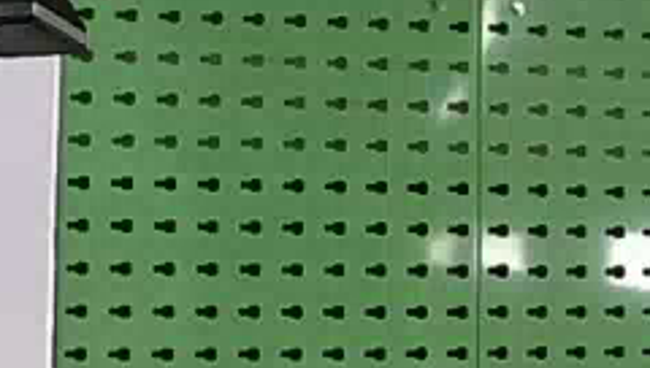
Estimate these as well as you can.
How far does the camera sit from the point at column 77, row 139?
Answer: Approximately 64.9 centimeters.
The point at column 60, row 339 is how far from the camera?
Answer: Approximately 61.6 centimeters.
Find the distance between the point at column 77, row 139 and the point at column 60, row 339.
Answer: Approximately 21.5 centimeters.
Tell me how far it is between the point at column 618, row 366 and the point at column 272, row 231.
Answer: Approximately 42.0 centimeters.
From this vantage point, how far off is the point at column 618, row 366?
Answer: Approximately 63.2 centimeters.
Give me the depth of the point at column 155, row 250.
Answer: Approximately 63.1 centimeters.
